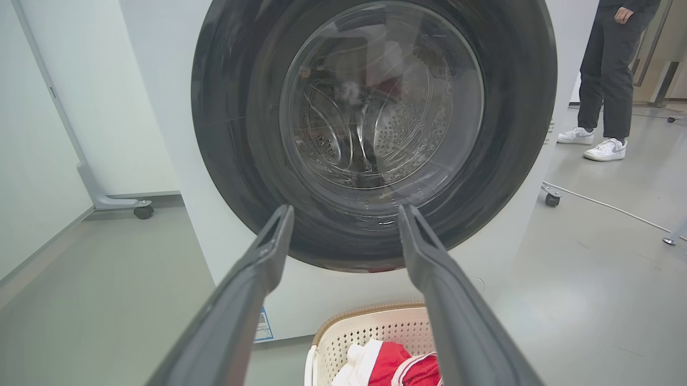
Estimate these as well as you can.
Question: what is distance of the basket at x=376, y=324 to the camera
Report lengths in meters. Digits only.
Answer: 0.517

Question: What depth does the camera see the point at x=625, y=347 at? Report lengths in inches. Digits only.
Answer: 22.6

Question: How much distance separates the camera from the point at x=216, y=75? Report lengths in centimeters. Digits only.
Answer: 30.6

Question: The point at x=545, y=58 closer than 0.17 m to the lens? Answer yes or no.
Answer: no

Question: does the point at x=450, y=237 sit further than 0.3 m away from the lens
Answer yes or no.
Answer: yes

